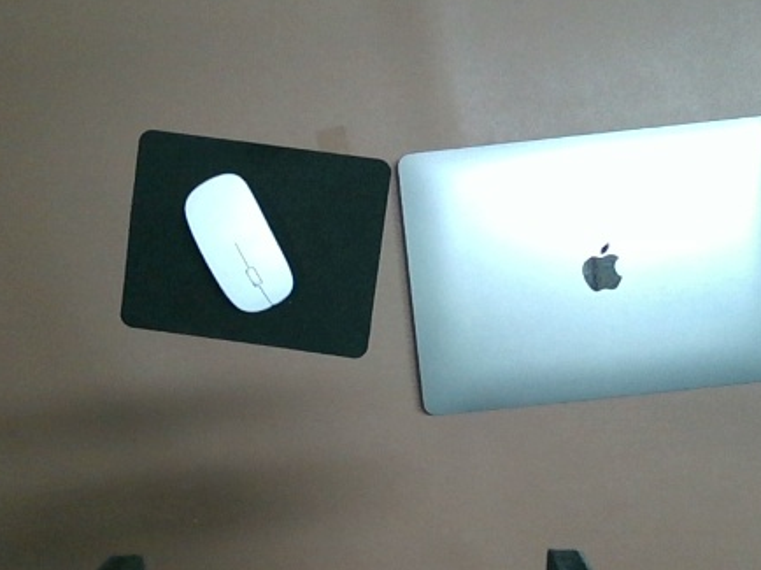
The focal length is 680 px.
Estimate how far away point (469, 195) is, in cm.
54.2
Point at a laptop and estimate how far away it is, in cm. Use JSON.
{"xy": [591, 267], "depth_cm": 54.3}
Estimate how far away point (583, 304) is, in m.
0.546
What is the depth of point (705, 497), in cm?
56.1
